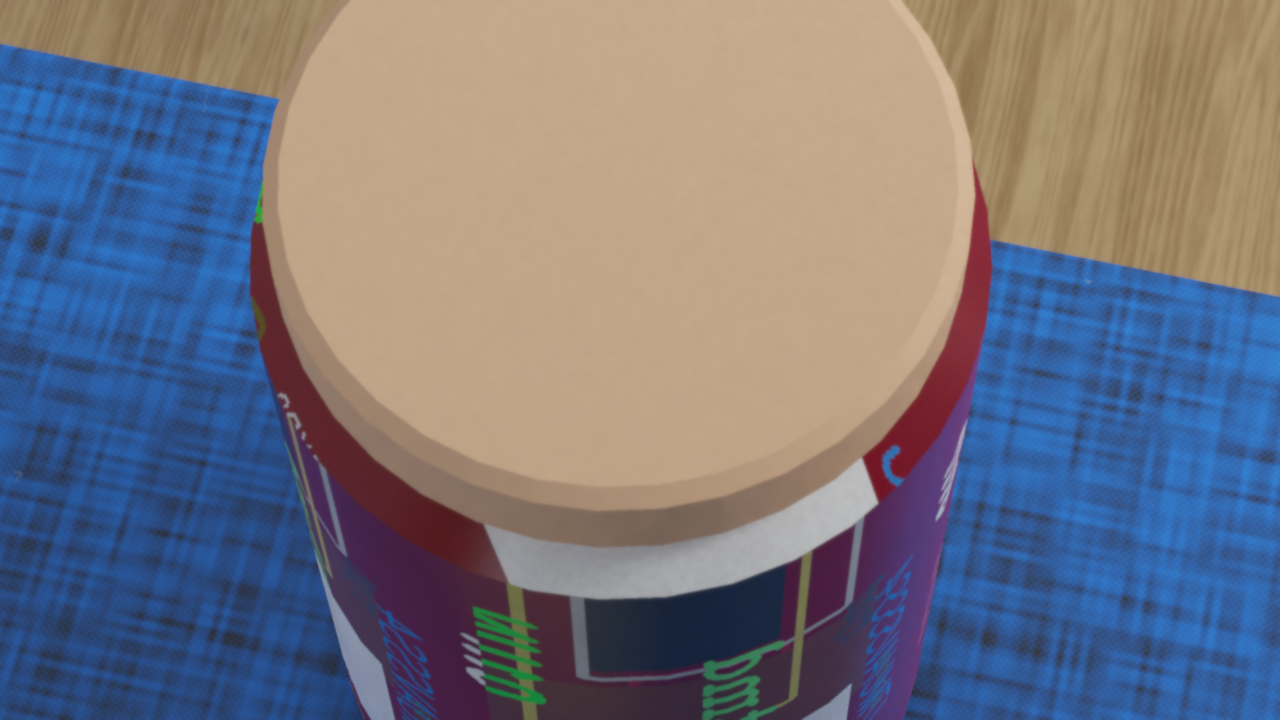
Taking depth into account, the jar @ column 623, row 350 and the spot at column 409, row 30 are 0.048 m apart.
The jar @ column 623, row 350 sits 0.369 m from the camera.
The distance between the camera and the spot at column 195, row 108 comes out to 0.556 m.
In this image, the depth of the spot at column 247, row 320 is roughly 0.540 m.
Comparing the spot at column 1111, row 691 and the spot at column 409, row 30, the more distant object is the spot at column 1111, row 691.
The camera is separated from the spot at column 682, row 608 by 0.383 m.
